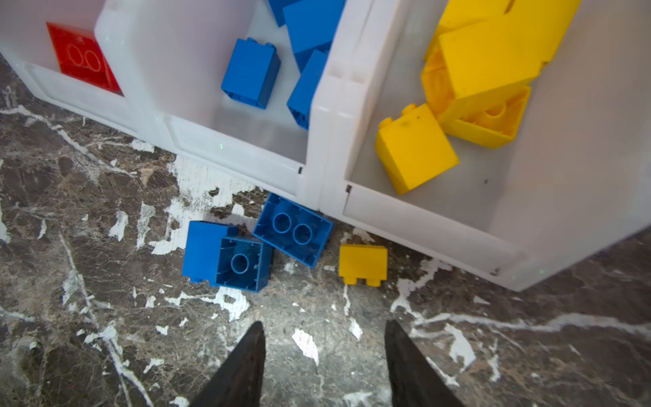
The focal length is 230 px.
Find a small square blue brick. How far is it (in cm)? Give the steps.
Position in the image: (206, 233)
Endpoints: (205, 279), (214, 223)
Span in the image = √((214 - 205)² + (279 - 223)²) = 57 px
True span ≈ 3.9 cm
Depth = focal length × true span / span in the image = 230 × 3.9 / 57 = 15.7 cm
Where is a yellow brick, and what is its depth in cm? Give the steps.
Position in the image: (362, 260)
Endpoints: (339, 264), (387, 266)
Span in the image = √((387 - 339)² + (266 - 264)²) = 48 px
True span ≈ 3.1 cm
Depth = focal length × true span / span in the image = 230 × 3.1 / 48 = 14.9 cm
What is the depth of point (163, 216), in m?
0.192
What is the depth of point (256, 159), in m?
0.136
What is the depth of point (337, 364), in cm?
16.5
